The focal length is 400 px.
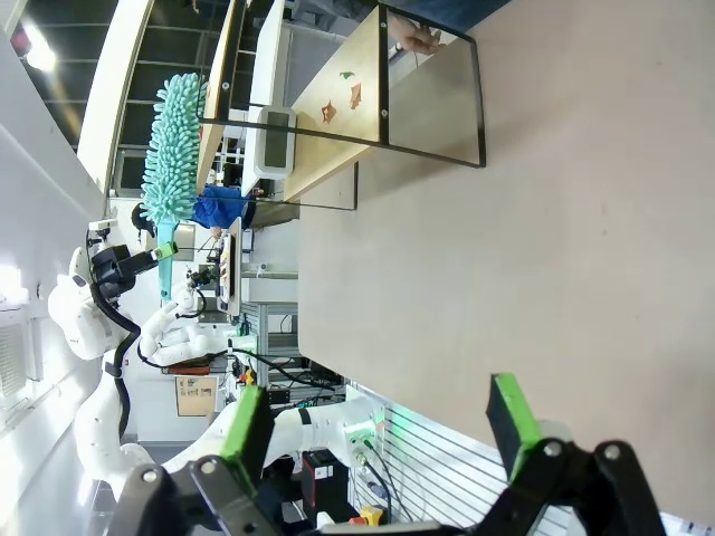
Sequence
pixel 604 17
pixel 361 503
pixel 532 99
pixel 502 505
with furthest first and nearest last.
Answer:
1. pixel 361 503
2. pixel 532 99
3. pixel 604 17
4. pixel 502 505

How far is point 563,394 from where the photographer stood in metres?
0.374

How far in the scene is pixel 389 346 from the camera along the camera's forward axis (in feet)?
2.356

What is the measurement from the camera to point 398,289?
0.696 m

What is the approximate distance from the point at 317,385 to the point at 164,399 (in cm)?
314.4

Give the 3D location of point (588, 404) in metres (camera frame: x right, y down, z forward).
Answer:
(0.231, 0.130, 0.343)

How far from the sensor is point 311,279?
1.118m

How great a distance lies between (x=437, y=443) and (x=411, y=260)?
0.418 meters

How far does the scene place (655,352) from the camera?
0.923ft

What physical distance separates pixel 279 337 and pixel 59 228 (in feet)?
9.041

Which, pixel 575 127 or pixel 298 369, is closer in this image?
pixel 575 127

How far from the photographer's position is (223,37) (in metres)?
0.362

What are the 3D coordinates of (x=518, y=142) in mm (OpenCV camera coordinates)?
(194, -161, 441)

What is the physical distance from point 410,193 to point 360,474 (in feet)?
2.707

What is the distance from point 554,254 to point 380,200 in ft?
1.371

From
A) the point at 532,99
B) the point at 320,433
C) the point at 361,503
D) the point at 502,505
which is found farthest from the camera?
the point at 361,503

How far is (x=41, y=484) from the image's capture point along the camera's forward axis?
92.65 inches

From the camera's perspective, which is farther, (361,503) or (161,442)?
(161,442)

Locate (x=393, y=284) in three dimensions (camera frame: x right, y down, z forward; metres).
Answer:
(0.063, 0.016, 0.712)

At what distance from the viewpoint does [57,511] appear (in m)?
2.493

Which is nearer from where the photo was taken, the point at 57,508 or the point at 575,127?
the point at 575,127

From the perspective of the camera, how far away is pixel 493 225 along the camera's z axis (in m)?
0.486

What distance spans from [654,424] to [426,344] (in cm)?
37.8
